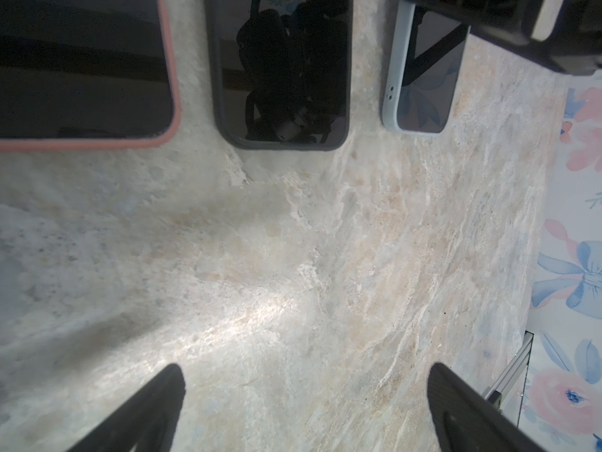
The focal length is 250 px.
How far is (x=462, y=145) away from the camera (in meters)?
0.244

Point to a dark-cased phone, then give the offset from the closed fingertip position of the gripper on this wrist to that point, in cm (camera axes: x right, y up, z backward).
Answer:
(282, 70), offset (-0.9, 12.0, -2.6)

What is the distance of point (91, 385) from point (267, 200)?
103 mm

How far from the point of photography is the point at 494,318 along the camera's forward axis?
1.272 ft

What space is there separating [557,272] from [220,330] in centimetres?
69.8

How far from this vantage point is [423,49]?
0.560 feet

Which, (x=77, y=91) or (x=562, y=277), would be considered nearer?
(x=77, y=91)

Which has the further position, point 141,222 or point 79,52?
point 141,222

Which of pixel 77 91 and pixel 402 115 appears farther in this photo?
pixel 402 115

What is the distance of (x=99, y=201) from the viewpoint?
3.72 inches

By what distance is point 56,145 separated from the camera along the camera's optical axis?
0.080 metres

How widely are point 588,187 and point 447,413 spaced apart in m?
0.638

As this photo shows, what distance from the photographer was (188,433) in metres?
0.127

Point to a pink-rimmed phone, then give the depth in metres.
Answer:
[59, 70], 0.077 metres

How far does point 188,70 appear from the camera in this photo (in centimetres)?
10.4

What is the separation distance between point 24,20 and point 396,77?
0.169m

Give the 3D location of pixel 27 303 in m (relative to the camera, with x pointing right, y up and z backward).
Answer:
(-0.094, -0.025, -0.087)

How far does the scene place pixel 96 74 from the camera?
82 millimetres

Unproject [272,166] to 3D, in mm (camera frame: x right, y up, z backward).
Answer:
(-15, 28, -132)
